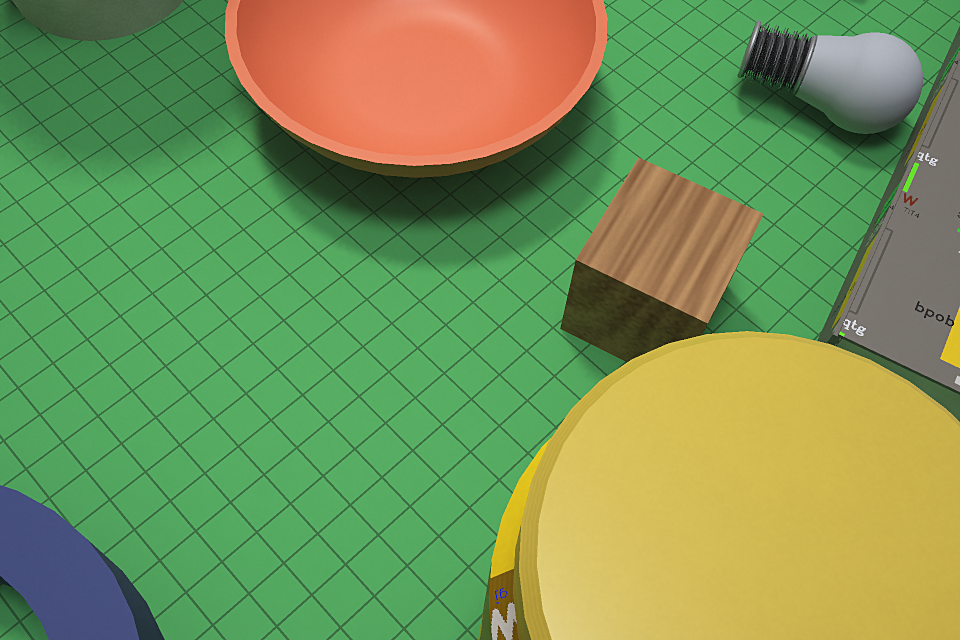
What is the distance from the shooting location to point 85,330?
0.777 feet

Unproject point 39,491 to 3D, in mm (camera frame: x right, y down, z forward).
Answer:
(-99, 39, 217)

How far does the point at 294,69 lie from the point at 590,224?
9.3cm

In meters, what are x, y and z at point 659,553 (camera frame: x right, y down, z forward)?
(0.021, 0.028, 0.115)

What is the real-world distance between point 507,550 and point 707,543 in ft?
0.097

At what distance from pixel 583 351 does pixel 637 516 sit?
12.3cm

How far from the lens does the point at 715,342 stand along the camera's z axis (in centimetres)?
12.9

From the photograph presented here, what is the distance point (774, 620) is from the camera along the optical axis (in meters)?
0.112

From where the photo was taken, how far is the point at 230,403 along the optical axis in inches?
9.01

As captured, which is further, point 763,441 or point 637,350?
point 637,350

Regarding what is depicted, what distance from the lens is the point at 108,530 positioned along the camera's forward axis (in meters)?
0.213

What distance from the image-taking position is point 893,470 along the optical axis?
0.121 m

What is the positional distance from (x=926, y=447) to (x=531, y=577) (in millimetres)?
54

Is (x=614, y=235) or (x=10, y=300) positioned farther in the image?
(x=10, y=300)

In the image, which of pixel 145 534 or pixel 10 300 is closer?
pixel 145 534

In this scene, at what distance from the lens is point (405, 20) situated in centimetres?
28.7

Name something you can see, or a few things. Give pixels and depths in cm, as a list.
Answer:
- block [656, 263]: 21.4 cm
- bulb [840, 74]: 25.9 cm

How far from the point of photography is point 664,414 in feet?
0.407
